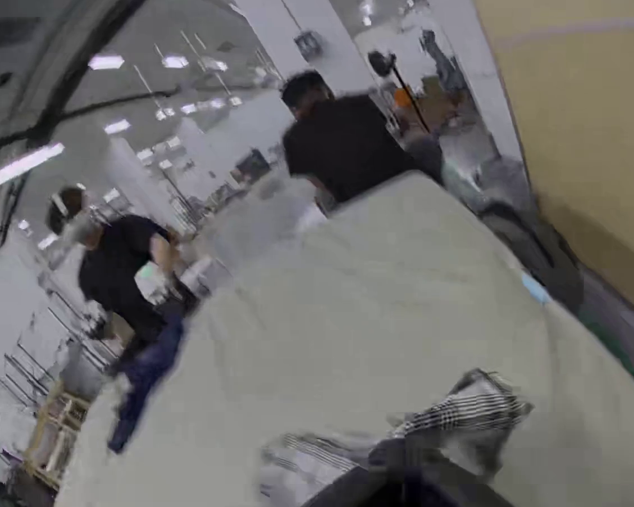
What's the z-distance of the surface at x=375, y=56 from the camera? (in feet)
9.6 feet
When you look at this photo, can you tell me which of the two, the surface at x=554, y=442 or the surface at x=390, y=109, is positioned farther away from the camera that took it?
the surface at x=390, y=109
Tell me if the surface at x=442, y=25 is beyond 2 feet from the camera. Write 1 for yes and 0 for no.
1
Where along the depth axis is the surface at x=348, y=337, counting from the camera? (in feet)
1.6 feet
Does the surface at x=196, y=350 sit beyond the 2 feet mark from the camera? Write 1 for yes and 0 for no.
1
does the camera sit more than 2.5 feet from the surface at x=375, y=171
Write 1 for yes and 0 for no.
1
